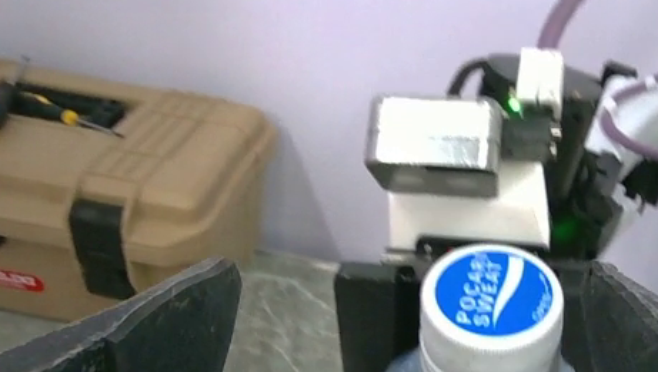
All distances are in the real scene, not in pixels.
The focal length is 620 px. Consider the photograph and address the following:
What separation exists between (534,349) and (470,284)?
2.2 cm

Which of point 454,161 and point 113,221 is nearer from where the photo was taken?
point 454,161

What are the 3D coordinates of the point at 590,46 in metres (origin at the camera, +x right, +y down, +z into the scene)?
(0.294, -0.159, 0.661)

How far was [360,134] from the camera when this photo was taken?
786 mm

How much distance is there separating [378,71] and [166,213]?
0.963ft

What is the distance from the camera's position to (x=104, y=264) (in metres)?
0.626

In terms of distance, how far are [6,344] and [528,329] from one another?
72.3 cm

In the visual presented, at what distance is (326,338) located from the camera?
2.442ft

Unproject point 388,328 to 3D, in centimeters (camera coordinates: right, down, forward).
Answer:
(2.1, 4.9, 20.9)

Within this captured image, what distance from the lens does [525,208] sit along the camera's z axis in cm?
21.1

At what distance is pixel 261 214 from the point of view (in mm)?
856

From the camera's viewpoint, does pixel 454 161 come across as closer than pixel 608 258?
Yes

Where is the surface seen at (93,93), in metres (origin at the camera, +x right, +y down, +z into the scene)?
(-0.263, -0.105, 0.758)

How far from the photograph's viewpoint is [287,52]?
0.752 m

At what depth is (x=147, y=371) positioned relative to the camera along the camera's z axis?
4.23 inches

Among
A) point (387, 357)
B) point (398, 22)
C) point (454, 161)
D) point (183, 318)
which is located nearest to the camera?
point (183, 318)

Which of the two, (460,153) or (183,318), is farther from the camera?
(460,153)

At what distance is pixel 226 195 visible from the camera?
65.5 centimetres

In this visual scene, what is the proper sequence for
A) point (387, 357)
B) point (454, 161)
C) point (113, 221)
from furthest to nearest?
point (113, 221), point (387, 357), point (454, 161)

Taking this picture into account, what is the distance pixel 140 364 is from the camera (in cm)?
10.5

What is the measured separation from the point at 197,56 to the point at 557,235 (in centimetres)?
57.9

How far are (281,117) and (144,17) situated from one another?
19.6cm

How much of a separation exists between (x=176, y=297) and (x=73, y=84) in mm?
717
